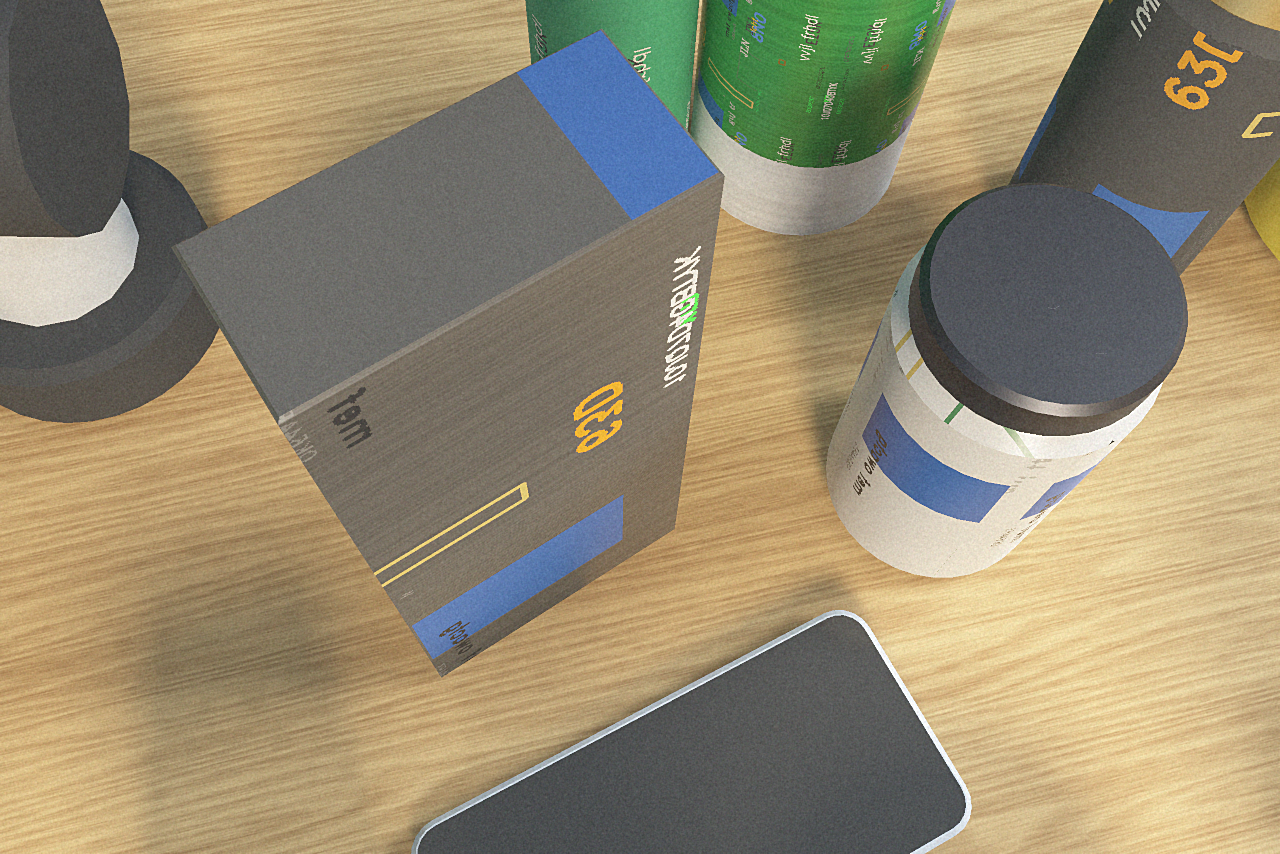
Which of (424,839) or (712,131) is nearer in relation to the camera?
(424,839)

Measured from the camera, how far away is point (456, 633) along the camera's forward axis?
32.9 cm

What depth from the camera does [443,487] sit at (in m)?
0.24

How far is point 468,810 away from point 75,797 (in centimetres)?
11.4

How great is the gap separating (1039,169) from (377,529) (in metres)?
0.25

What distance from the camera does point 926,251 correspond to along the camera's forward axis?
0.910 ft

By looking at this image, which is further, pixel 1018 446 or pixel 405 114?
pixel 405 114

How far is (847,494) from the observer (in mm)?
358

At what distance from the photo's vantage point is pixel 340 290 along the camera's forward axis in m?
0.19

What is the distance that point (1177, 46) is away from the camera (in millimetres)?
305

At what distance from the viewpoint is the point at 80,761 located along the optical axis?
345mm

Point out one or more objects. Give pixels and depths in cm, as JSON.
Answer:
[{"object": "jar", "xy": [1002, 375], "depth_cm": 26.3}]

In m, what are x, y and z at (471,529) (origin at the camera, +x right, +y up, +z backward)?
(-0.038, -0.023, -0.270)

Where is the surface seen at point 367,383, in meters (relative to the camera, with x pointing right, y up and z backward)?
(-0.043, 0.007, -0.189)

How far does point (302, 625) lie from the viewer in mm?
363

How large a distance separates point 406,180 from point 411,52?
0.27m

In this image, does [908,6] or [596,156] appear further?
[908,6]

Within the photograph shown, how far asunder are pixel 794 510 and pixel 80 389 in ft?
0.74
